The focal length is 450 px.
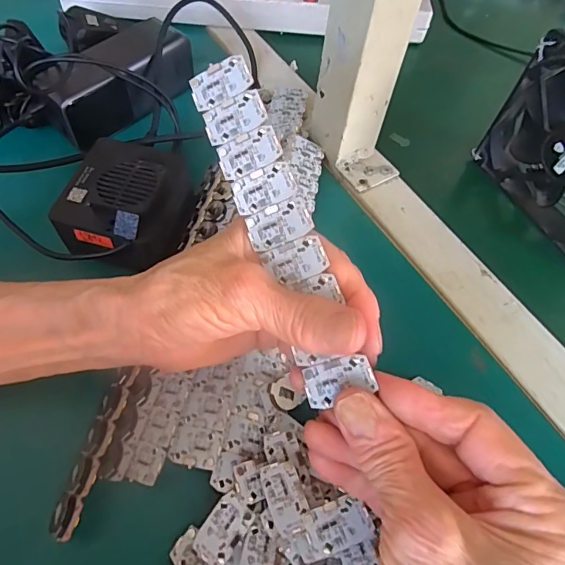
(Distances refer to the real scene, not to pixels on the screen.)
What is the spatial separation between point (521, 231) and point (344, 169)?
0.524 feet

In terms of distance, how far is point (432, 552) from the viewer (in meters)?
0.154

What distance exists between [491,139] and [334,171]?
12.3 centimetres

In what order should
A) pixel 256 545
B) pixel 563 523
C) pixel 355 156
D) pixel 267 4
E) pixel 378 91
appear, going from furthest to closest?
pixel 267 4
pixel 355 156
pixel 378 91
pixel 256 545
pixel 563 523

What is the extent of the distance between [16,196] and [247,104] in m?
0.225

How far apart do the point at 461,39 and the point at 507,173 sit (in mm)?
207

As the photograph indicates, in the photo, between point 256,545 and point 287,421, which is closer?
point 256,545

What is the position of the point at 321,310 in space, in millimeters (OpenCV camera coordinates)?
(14, 10, 186)

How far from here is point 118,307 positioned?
19.7 cm

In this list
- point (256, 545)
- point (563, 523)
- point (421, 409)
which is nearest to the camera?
point (563, 523)

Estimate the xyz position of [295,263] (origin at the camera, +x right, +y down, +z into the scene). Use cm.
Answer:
(0.5, -0.9, 20.1)

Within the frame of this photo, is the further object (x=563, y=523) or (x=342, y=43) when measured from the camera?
(x=342, y=43)

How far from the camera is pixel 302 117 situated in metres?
0.374

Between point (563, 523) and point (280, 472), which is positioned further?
point (280, 472)

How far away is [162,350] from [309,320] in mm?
71

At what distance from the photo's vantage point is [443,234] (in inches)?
13.25

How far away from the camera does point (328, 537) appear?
215mm

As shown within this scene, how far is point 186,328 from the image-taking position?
191 mm

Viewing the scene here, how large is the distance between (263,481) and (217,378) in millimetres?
56

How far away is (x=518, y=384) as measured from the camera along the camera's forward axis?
0.950 ft

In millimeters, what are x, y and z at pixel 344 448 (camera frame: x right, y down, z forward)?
(24, 67, 200)

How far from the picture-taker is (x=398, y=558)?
159 mm

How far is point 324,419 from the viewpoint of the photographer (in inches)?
7.95
